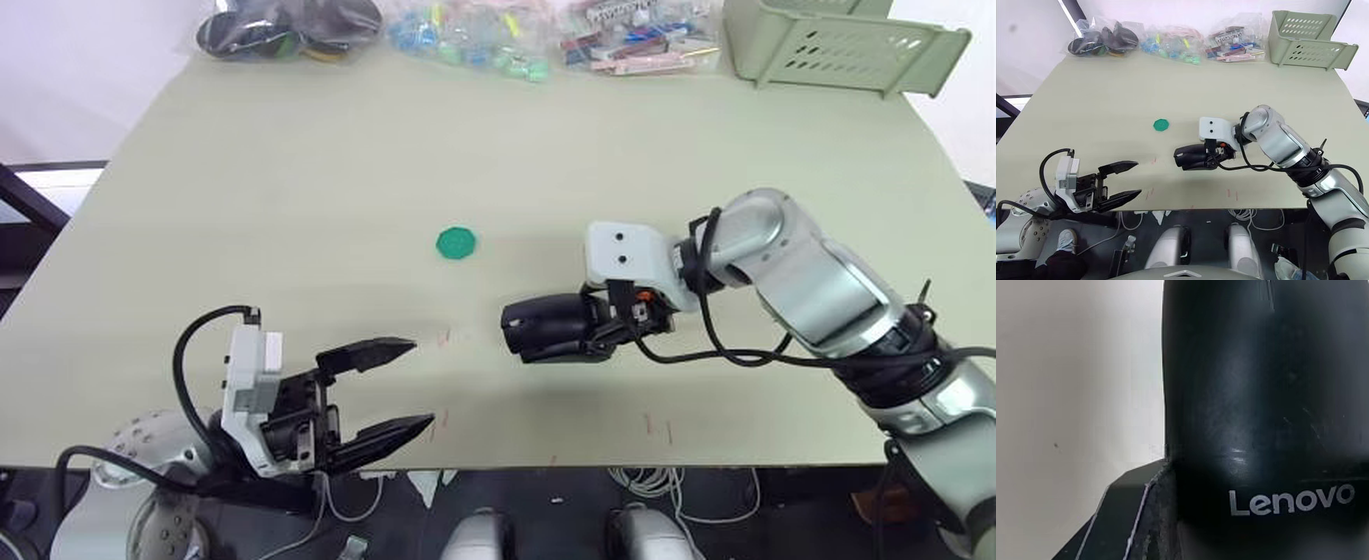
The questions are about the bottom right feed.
Along the camera's viewing axis, how much farther is the spot at (1121, 396) than the spot at (1220, 348)? No need to be exact. Say it as you would aloud.

Fifty-six millimetres

What's the z-distance of the mouse cover seen at (1272, 389) from the camera? No need to be exact. Say it as you would aloud.

Ninety millimetres

For the spot at (1122, 401) and the spot at (1361, 443), whose distance to the camera is larger?

The spot at (1122, 401)

So how far away from us is the spot at (1233, 285) in this picture? No need to be exact. Say it as you would aloud.

Ninety-eight millimetres

